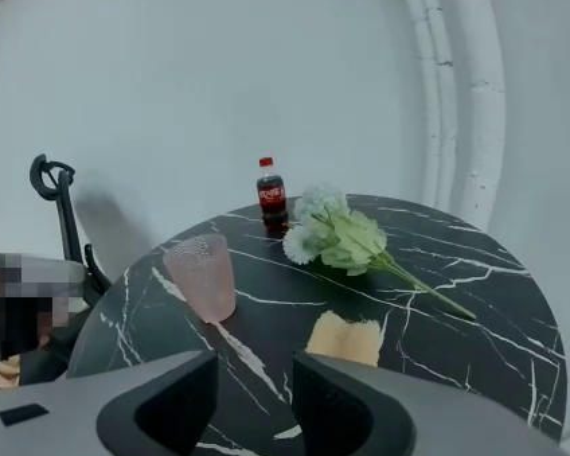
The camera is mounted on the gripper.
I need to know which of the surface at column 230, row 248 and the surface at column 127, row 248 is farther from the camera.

The surface at column 127, row 248.

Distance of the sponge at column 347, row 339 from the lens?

Approximately 17.0 centimetres.

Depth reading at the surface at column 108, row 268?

Approximately 92.1 centimetres.

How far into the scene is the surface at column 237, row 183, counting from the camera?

Approximately 84.5 centimetres.

